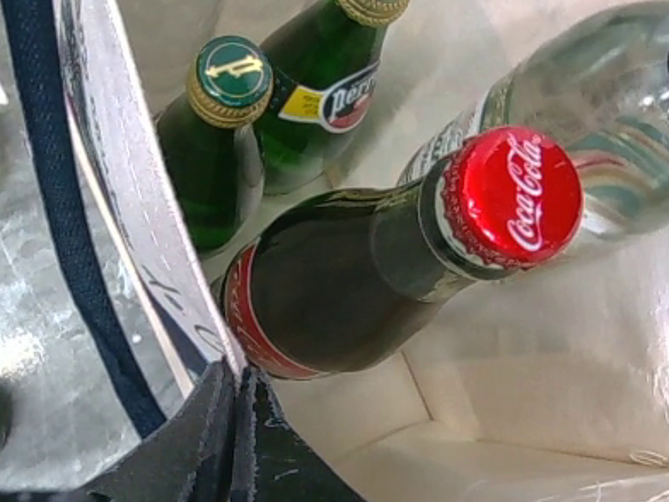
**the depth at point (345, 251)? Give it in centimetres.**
17.7 cm

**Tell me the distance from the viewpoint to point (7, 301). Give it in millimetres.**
354 mm

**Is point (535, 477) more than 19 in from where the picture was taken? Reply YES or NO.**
NO

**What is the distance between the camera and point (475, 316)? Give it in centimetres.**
35.3 cm

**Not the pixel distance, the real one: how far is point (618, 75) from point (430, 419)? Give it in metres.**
0.271 m

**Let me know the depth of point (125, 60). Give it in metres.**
0.135 m

